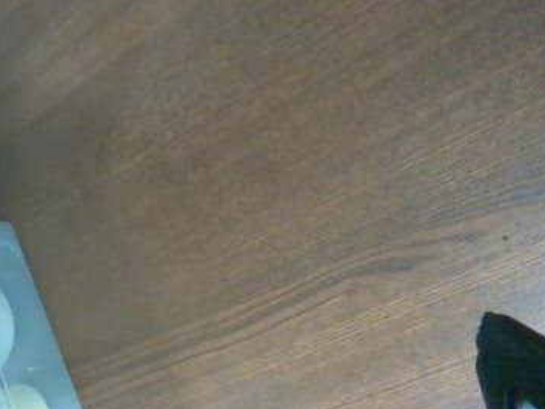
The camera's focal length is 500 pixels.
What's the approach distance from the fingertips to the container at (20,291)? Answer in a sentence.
Looking down the gripper's axis, the fingertips are behind the container at (20,291) by 29.6 centimeters.
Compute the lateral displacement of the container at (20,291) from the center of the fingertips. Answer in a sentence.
The left/right gap between the gripper fingers and the container at (20,291) measures 18.1 centimeters to the left.
